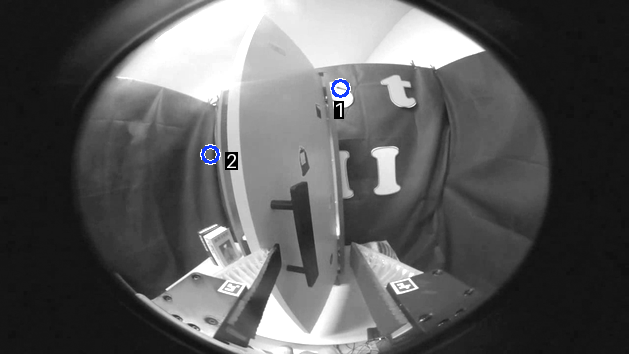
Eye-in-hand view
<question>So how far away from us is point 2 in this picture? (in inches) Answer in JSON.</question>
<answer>{"value_in": 36}</answer>
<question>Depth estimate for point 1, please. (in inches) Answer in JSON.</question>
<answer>{"value_in": 31}</answer>
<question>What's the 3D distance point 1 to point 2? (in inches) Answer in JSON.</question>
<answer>{"value_in": 39}</answer>
